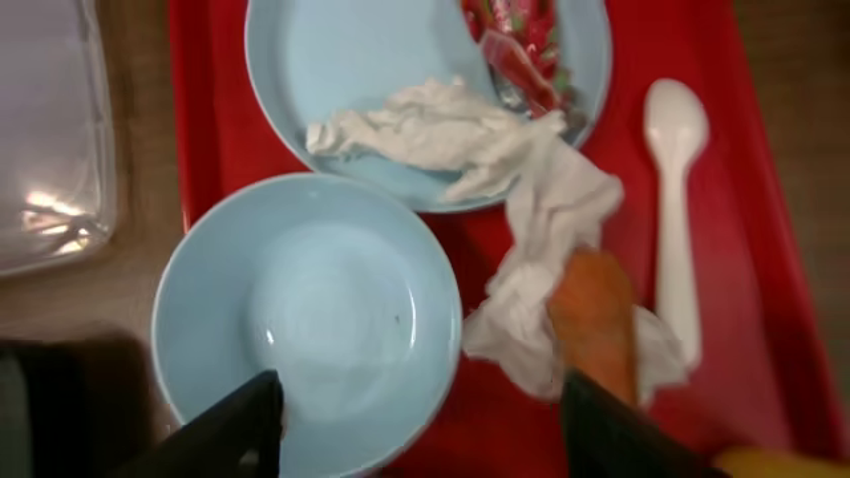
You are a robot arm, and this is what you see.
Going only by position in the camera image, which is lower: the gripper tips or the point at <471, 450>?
The point at <471, 450>
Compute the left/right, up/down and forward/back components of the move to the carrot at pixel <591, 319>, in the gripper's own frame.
Right by 7.2cm, then down by 3.9cm, then forward by 8.0cm
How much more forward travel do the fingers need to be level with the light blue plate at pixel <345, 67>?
17.9cm
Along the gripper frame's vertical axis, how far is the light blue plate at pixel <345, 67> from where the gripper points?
Up by 5.4cm
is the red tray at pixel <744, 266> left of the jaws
No
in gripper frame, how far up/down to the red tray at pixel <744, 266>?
Down by 4.1cm
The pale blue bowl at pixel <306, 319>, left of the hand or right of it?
Left
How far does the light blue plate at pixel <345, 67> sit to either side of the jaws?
Left by 4.3cm
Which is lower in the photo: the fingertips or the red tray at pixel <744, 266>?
The fingertips
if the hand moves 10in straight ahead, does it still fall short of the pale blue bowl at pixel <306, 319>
No
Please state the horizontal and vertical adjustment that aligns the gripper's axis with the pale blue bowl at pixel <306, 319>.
Left by 5.8cm, then down by 5.6cm
